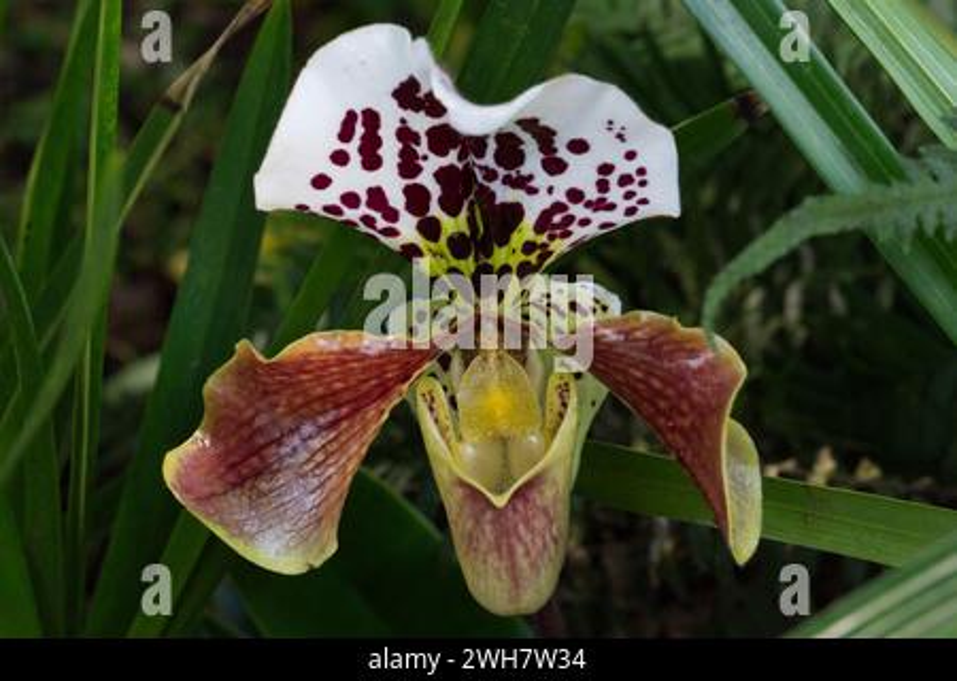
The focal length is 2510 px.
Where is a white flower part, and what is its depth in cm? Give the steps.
Pixel: (464, 158)
Edge pixels: (277, 133), (677, 188)
Apparent span = √((677 − 277)² + (188 − 133)²) = 404 px
Actual span ≈ 6.4 cm
Distance from the camera = focal length × actual span / apparent span = 2510 × 6.4 / 404 = 39.8 cm
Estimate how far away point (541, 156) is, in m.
0.401
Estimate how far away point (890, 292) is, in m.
0.530
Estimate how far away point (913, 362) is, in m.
0.511
